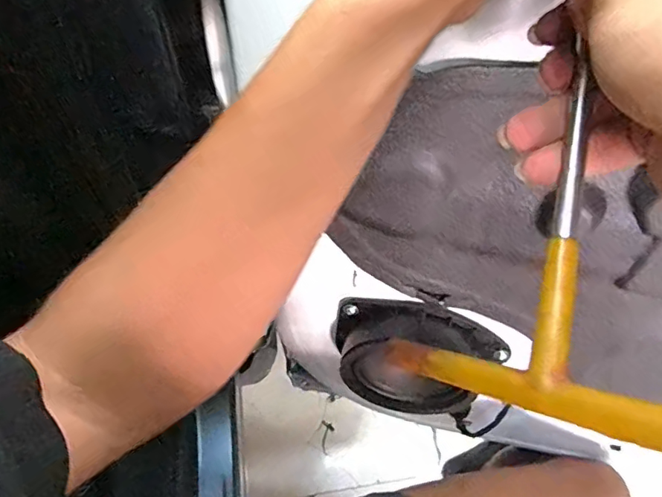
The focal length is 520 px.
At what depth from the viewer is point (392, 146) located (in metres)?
0.327

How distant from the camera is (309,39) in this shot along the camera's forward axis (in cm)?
17.8

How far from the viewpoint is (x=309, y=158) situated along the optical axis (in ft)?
0.646

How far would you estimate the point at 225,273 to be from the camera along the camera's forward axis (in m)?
0.216

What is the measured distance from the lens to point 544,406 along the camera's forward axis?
0.194 m

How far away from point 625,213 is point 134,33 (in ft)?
1.235

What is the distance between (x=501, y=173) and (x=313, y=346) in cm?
29.7

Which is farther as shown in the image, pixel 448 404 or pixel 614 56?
pixel 448 404

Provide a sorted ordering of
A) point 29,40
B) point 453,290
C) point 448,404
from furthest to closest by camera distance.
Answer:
point 448,404 → point 453,290 → point 29,40

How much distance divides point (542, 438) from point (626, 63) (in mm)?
601

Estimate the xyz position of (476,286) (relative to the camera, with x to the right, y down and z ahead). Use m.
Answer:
(0.121, 0.032, 0.431)

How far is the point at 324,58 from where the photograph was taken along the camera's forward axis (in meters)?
0.178

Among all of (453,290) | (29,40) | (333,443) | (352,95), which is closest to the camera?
(352,95)

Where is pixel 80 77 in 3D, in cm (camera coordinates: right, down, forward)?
(-18.7, -12.7, 38.9)

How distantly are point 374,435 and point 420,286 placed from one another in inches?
30.47

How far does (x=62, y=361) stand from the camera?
0.742 ft

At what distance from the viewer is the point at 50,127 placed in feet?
1.254

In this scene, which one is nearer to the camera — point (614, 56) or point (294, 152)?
point (614, 56)

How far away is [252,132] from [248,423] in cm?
107.4

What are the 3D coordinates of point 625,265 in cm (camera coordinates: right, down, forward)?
(21.5, 1.3, 37.7)

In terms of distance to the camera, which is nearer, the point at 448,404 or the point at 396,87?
the point at 396,87

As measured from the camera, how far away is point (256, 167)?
0.196 metres

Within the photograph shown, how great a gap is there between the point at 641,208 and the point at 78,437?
13.69 inches
